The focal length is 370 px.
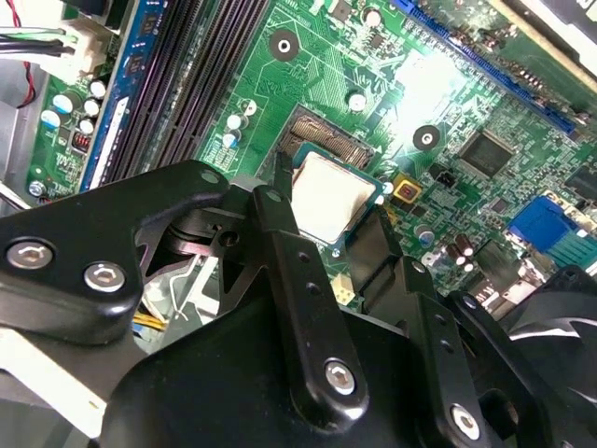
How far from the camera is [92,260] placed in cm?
6.4

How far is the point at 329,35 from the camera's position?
0.148m

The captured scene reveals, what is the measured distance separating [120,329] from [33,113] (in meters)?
0.159

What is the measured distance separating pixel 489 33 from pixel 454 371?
0.291ft

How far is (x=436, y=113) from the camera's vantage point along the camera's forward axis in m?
0.163

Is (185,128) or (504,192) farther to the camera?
(504,192)

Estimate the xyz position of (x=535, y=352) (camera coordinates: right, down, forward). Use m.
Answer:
(0.098, 0.054, 0.150)

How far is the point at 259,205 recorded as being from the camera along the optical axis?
0.340 feet

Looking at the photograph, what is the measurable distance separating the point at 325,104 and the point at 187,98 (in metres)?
0.059

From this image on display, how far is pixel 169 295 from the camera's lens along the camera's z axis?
22.4 cm

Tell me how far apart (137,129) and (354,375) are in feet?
0.468

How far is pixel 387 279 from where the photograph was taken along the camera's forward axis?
122mm

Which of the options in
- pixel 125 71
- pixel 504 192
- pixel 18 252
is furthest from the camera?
pixel 504 192

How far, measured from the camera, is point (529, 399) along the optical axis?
90mm

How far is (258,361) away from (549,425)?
0.071 metres

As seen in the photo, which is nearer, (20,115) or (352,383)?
(352,383)

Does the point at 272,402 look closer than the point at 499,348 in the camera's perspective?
Yes

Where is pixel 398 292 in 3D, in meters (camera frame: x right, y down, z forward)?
(0.030, 0.021, 0.111)

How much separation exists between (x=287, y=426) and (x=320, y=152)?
4.02 inches

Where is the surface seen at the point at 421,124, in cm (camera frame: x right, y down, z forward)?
(5.6, -4.3, 16.6)

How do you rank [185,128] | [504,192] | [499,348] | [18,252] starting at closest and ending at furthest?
[18,252], [499,348], [185,128], [504,192]

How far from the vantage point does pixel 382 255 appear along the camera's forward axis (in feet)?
0.423

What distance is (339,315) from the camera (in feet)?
0.250
